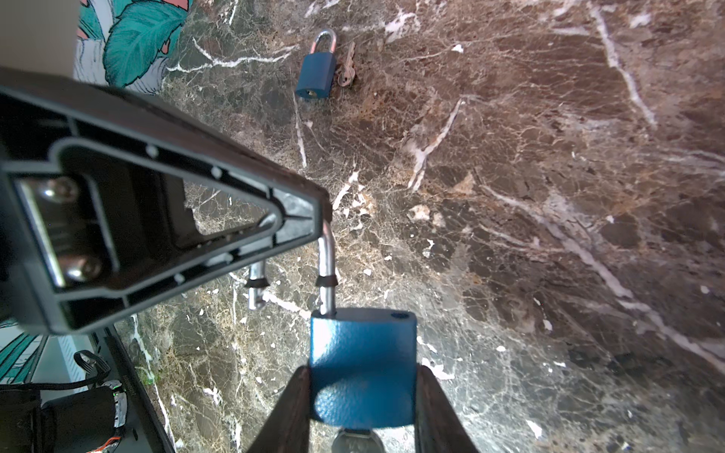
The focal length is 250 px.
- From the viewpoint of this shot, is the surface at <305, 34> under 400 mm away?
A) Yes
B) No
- A
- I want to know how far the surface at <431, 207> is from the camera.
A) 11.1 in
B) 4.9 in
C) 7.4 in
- C
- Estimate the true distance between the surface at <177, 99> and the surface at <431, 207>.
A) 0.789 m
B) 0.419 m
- B
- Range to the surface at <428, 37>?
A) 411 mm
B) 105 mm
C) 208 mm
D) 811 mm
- C
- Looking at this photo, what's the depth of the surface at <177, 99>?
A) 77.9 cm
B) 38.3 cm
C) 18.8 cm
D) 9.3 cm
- B
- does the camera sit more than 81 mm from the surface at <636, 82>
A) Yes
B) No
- A
